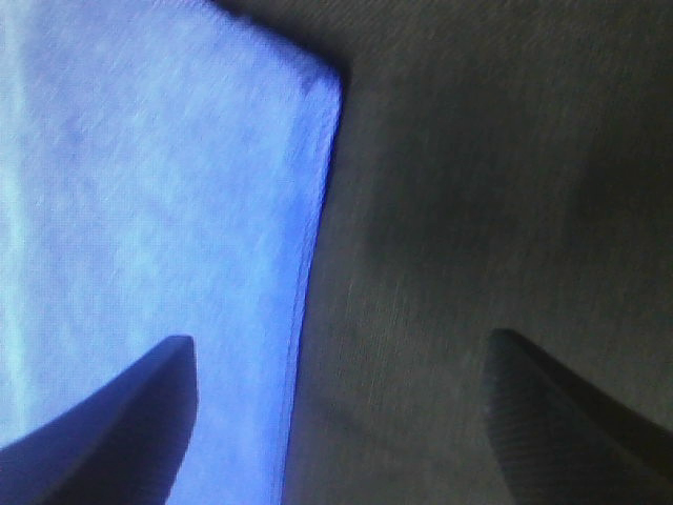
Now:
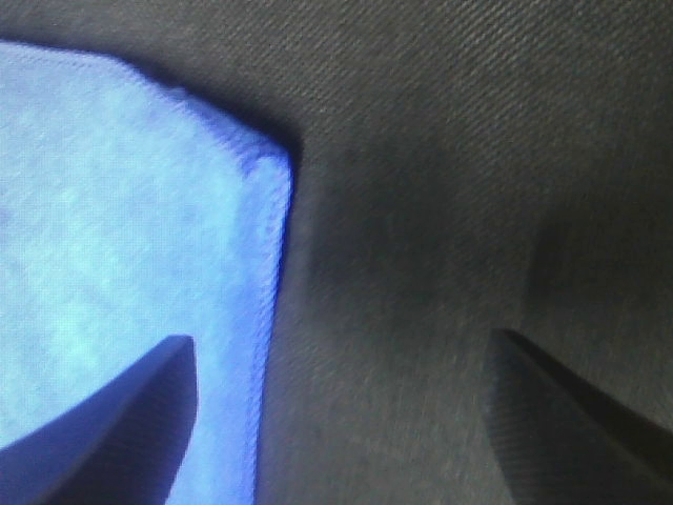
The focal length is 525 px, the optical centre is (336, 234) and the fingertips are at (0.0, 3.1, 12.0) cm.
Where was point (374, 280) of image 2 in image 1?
[411, 194]
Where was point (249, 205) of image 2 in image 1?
[302, 125]
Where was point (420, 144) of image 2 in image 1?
[455, 71]
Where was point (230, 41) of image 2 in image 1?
out of view
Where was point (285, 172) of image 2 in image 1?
[336, 94]
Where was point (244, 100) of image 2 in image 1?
[302, 29]
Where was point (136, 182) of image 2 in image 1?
[201, 106]
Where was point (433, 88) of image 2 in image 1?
[471, 19]
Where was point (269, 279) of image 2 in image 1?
[317, 193]
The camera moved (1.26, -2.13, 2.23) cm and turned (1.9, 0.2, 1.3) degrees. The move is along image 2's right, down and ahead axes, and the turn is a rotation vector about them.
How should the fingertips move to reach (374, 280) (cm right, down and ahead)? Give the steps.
Match in image 1: (411, 194)
Lens distortion: small
Without the rotation = (411, 194) rotated by (-1.9, -0.2, -1.3) degrees = (408, 210)
Parallax in y = 210 - 280 = -70 px
Pixels from centre = 210 - 234 = -24 px
Depth = (focal length * move down - pixels from centre * move ahead) / parallax = (525 * (-2.13) - (-24) * 2.23) / (-70) = (-1118.25 - (-53.52)) / (-70) = -1064.73 / (-70) = 15.2 cm
Right of the camera = (x - centre x) * depth / focal length = (374 - 336) * 15.2 / 525 = 1.1 cm
Down from the camera = (y - centre y) * depth / focal length = (280 - 234) * 15.2 / 525 = 1.3 cm
Offset = (right, down, depth) - fingertips = (1.1, 1.3, 15.2) - (0.0, 3.1, 12.0) = (1.1, -1.8, 3.2) cm
Would closing now pinch that exact spot? no
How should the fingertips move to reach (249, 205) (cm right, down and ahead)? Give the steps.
Match in image 1: (302, 125)
Lens distortion: small
Without the rotation = (302, 125) rotated by (-1.9, -0.2, -1.3) degrees = (298, 144)
Parallax in y = 144 - 205 = -61 px
Pixels from centre = 144 - 234 = -90 px
Depth = (focal length * move down - pixels from centre * move ahead) / parallax = (525 * (-2.13) - (-90) * 2.23) / (-61) = (-1118.25 - (-200.7)) / (-61) = -917.55 / (-61) = 15.0 cm
Right of the camera = (x - centre x) * depth / focal length = (249 - 336) * 15.0 / 525 = -2.5 cm
Down from the camera = (y - centre y) * depth / focal length = (205 - 234) * 15.0 / 525 = -0.8 cm
Offset = (right, down, depth) - fingertips = (-2.5, -0.8, 15.0) - (0.0, 3.1, 12.0) = (-2.5, -3.9, 3.0) cm
Would closing now pinch that exact spot? no
